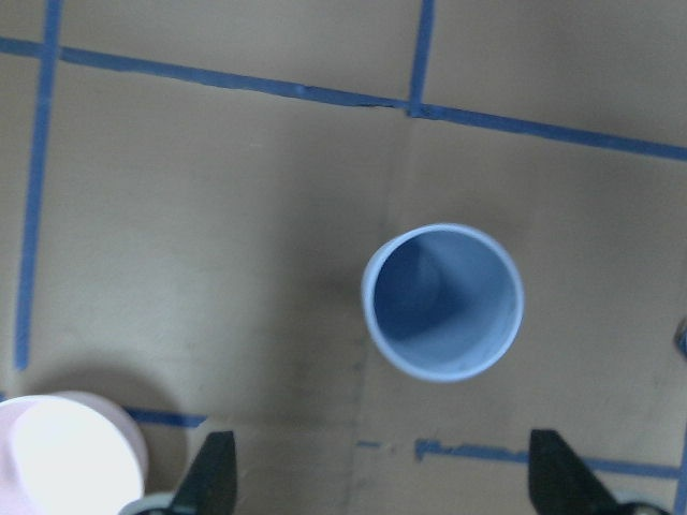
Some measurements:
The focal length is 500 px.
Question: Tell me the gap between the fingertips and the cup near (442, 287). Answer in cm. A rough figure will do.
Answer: 20 centimeters

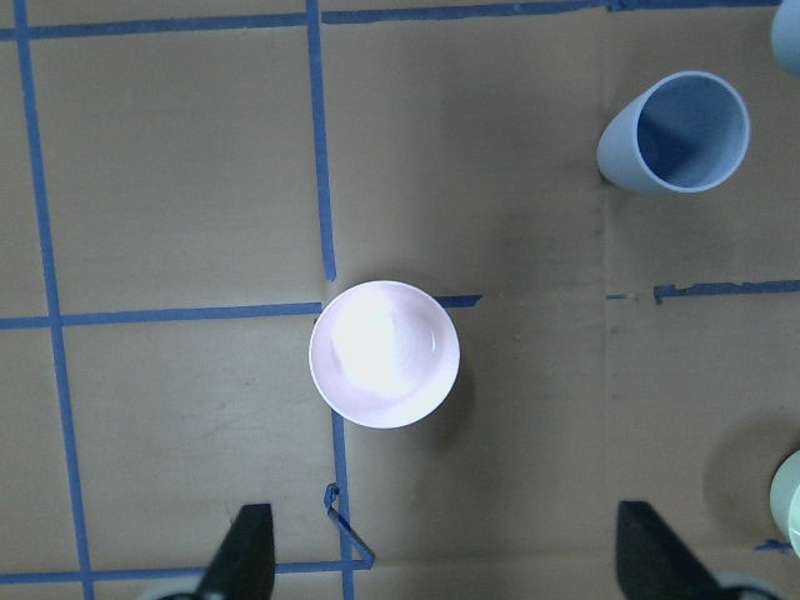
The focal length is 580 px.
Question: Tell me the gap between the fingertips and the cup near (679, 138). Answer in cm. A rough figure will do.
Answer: 40 centimeters

